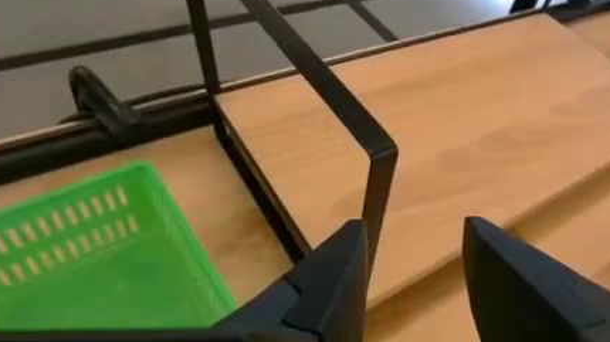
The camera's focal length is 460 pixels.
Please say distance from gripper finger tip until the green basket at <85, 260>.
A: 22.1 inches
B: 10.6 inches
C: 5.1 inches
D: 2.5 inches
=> B
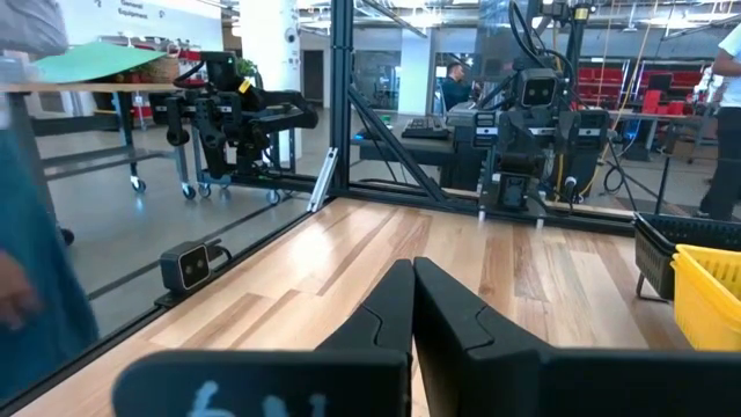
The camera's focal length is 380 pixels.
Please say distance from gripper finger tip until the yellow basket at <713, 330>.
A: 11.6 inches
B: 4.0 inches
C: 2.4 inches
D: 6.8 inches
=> A
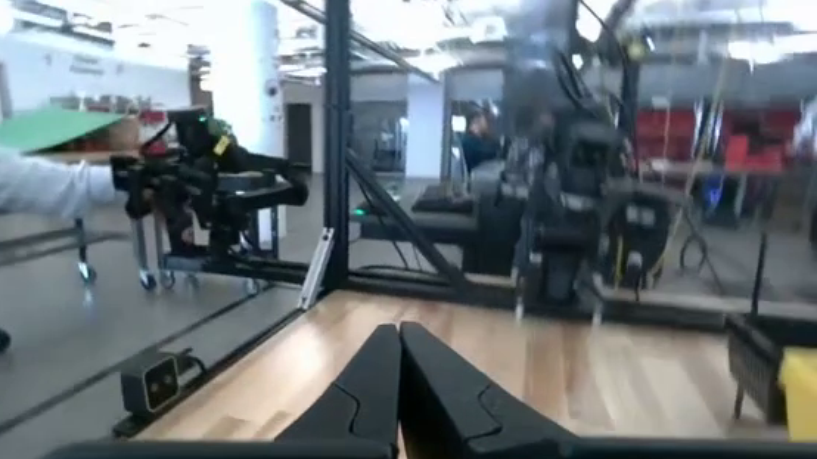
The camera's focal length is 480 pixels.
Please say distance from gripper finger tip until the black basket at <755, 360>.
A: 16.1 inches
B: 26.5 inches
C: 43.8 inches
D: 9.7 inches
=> A
